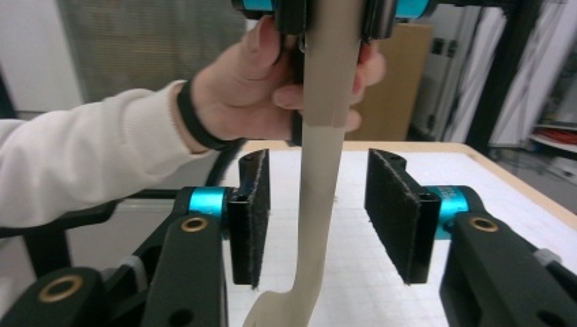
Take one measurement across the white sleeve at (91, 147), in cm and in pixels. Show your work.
Physical size ≈ 8.7 cm
Endpoints: (82, 107), (103, 201)
Apparent size = √((103 − 82)² + (201 − 107)²) = 96 px
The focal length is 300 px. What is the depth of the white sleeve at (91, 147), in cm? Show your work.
Depth = focal length × physical size / apparent size = 300 × 8.7 / 96 = 27.2 cm
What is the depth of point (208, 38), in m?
2.416
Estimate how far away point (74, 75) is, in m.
2.533
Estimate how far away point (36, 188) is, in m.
0.264
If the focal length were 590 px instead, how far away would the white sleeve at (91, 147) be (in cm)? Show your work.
Depth = focal length × physical size / apparent size = 590 × 8.7 / 96 = 53.5 cm
